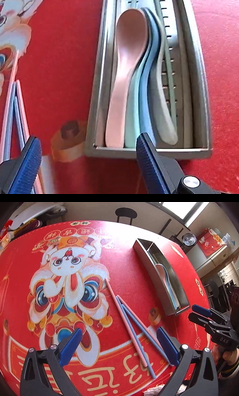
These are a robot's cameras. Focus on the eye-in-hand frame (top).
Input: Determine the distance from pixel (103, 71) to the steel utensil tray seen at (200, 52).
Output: approx 0.088 m
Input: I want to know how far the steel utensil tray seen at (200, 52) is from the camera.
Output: 0.181 m or so.
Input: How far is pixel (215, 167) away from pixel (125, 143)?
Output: It comes to 0.086 m.
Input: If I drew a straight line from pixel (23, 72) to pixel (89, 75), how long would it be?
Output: Roughly 0.089 m in a straight line.
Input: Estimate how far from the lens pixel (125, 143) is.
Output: Maybe 0.185 m.
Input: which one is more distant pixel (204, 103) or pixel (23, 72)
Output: Pixel (23, 72), I'd say.
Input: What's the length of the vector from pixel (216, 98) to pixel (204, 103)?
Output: It comes to 0.051 m.
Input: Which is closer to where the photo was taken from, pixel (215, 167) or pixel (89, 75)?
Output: It's pixel (215, 167).
